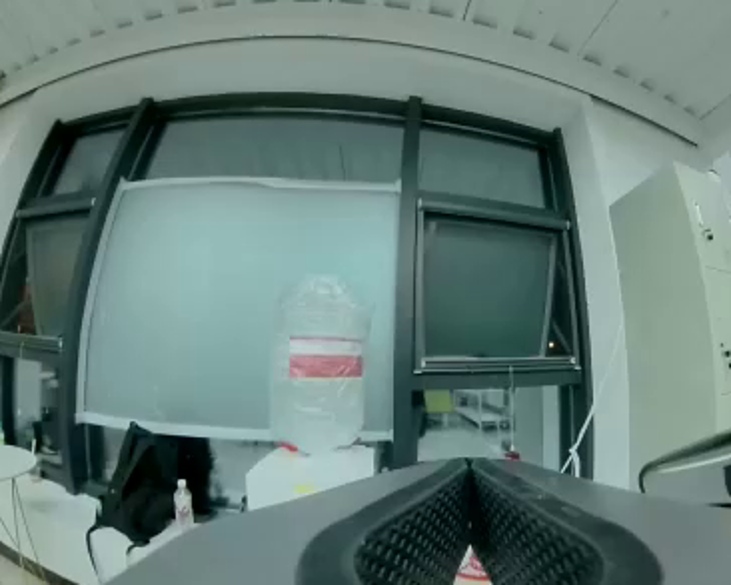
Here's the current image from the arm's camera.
* **the dispenser at 306,476 camera distance:** 2 ft
* **the point at 458,220 camera distance:** 5 ft
* **the dispenser at 306,476 to the point at 440,324 dist:** 3 ft
* **greater camera distance (the point at 676,224, the point at 440,324):** The point at 440,324
* **sensor-to-point at 446,52 distance:** 5 ft
* **the point at 200,442 depth (from camera):** 5 ft
* **estimated 3D distance, the point at 456,484 to the point at 200,442:** 6 ft
* **the point at 570,344 distance from lens:** 4 ft
